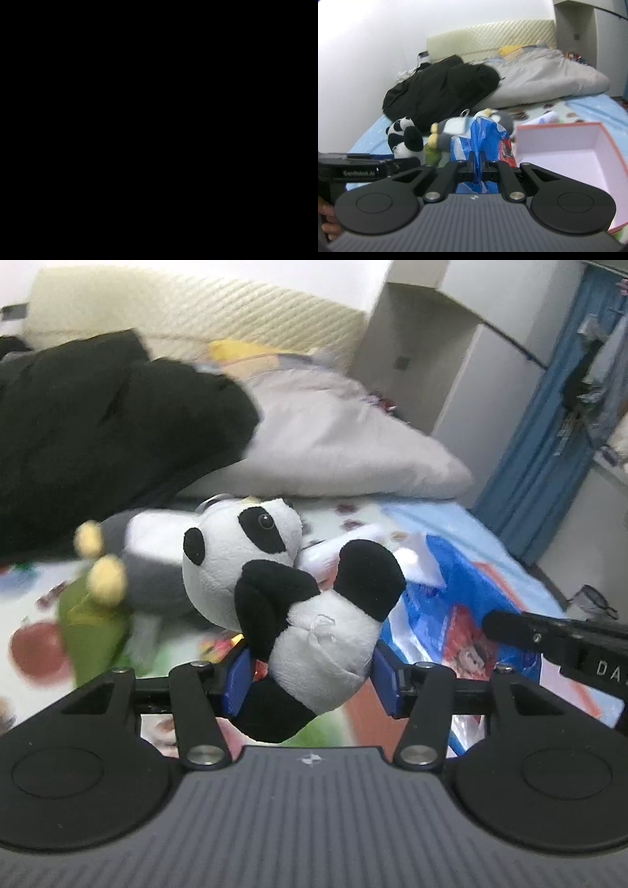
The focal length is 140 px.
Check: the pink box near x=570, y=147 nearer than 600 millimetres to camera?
Yes.
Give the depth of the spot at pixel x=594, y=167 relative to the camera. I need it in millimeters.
330 millimetres.
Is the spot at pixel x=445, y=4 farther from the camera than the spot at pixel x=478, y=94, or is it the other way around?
The spot at pixel x=445, y=4.
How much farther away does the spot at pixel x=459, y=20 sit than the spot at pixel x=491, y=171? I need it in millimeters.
1532 millimetres.
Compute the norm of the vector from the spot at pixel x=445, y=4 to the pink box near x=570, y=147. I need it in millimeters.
2169 millimetres.
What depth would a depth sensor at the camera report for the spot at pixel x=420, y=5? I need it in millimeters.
1511 millimetres.
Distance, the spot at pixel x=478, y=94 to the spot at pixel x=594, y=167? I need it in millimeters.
551 millimetres.
